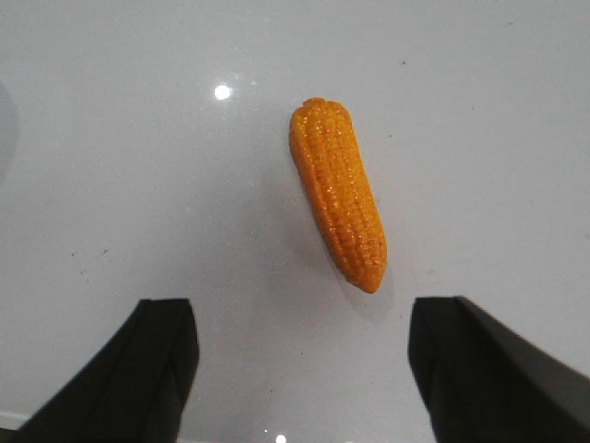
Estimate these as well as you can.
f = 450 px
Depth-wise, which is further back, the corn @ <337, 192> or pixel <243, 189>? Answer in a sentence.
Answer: Pixel <243, 189>, it's more distant.
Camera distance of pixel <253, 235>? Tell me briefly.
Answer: About 0.328 m.
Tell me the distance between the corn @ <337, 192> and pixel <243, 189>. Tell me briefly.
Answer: Around 0.080 m, point to point.
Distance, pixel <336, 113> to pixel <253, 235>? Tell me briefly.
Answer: Close to 0.104 m.
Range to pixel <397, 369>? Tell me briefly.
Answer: Around 0.298 m.
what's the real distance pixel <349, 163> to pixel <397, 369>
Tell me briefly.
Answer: Straight line: 0.138 m.
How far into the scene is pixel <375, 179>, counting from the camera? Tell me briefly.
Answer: Roughly 0.336 m.
